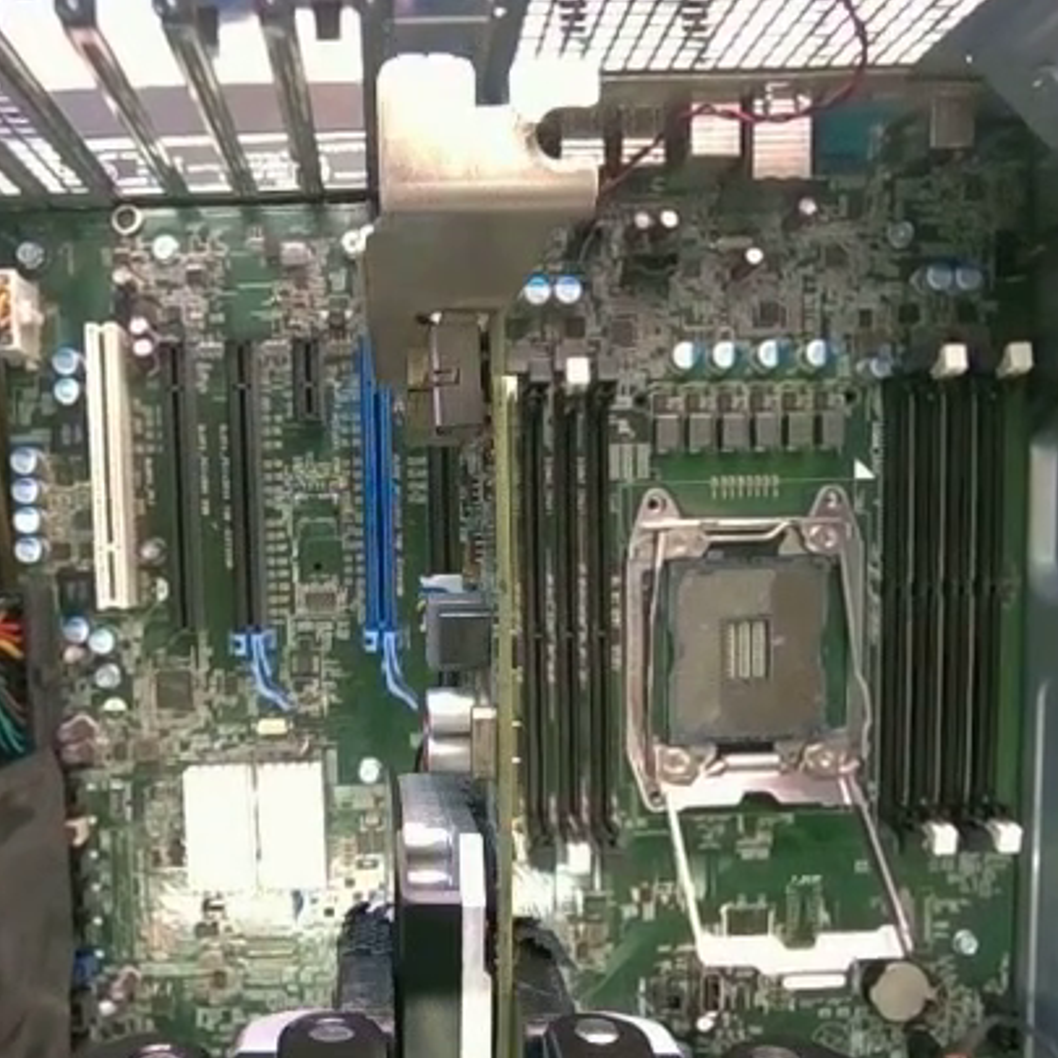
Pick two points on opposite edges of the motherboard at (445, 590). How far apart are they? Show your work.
Physical size ≈ 30.7 cm
Edge pixels: (56, 590), (1020, 590)
Size in pixels = 1020 - 56 = 964 px
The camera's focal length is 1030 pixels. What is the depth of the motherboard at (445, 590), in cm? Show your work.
Depth = focal length · physical size / size in pixels = 1030 · 30.7 / 964 = 32.8 cm
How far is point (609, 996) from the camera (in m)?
0.337
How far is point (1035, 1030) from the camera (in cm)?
32.6
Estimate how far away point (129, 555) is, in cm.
31.5
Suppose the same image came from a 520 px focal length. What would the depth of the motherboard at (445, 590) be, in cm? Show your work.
Depth = focal length · physical size / size in pixels = 520 · 30.7 / 964 = 16.6 cm
